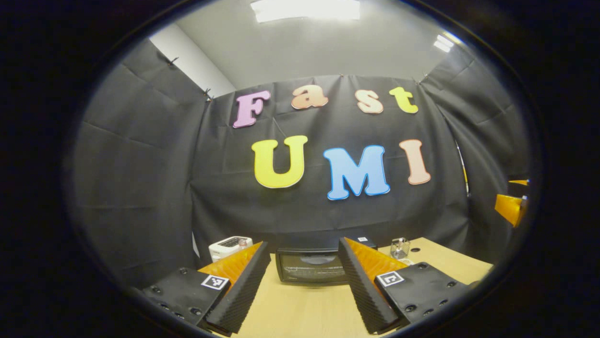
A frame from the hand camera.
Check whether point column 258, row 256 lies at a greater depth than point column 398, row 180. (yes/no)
No.
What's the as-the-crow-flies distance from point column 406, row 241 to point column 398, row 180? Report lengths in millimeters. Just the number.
417
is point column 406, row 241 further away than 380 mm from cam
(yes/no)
Yes.
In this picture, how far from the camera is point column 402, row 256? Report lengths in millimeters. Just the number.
512
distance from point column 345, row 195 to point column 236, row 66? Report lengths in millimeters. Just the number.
2788
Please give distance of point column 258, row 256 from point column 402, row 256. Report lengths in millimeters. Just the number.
779
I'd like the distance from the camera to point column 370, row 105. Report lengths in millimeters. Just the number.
968
